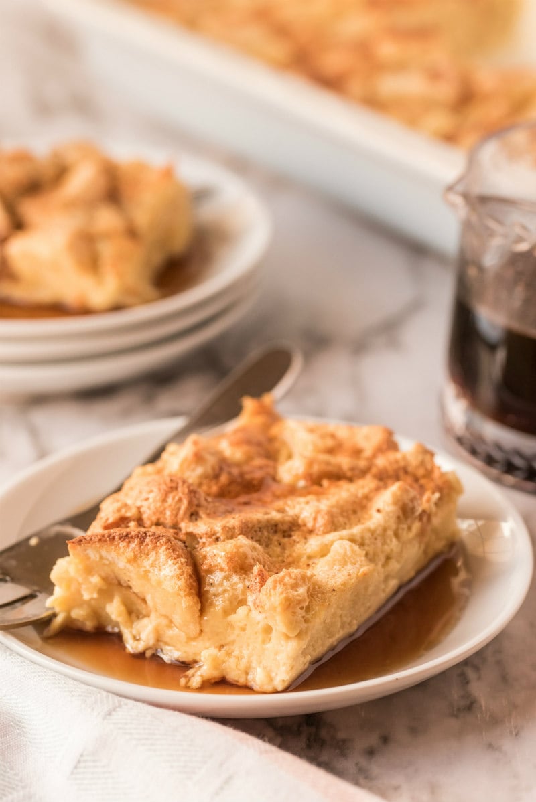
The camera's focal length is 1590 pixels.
Is the spot at pixel (x=229, y=456) less than 19 centimetres away from where the picture was taken? Reply YES or NO.
NO.
Which is nearest the camera out of the spot at pixel (x=282, y=584) and the spot at pixel (x=53, y=502)?
The spot at pixel (x=282, y=584).
What is the depth value of the bread pudding slice at (x=258, y=547)? Report lengths in centimetres. A rough figure will do.
Around 39 centimetres.
Can you measure the bread pudding slice at (x=258, y=547) to the spot at pixel (x=260, y=628)? Report lengths in centimetres. A rough figure will do.
Around 2 centimetres.
If I'm looking through this camera, how far away is the spot at pixel (x=260, y=628)? Report lengths in centimetres. A rough figure will do.
Around 37 centimetres.
The spot at pixel (x=53, y=502) is how far from the spot at pixel (x=282, y=584)? Report lengths in centimetres. A rough figure will do.
Around 9 centimetres.
